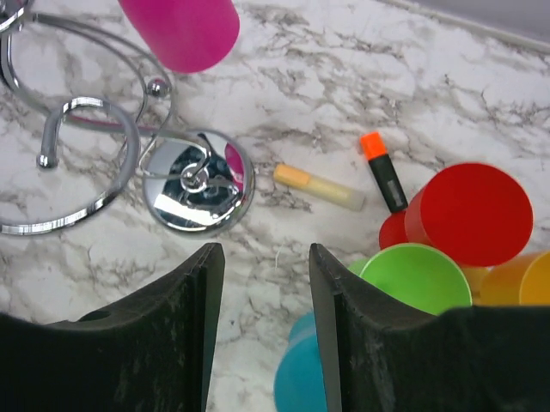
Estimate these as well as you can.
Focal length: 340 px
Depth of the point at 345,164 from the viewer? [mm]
around 442 mm

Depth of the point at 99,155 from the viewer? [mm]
around 471 mm

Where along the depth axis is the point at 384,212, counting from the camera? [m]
around 0.426 m

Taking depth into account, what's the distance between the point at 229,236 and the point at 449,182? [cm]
around 26.7 cm

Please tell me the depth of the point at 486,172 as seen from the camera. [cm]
around 26.2 cm

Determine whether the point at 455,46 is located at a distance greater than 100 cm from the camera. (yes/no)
no

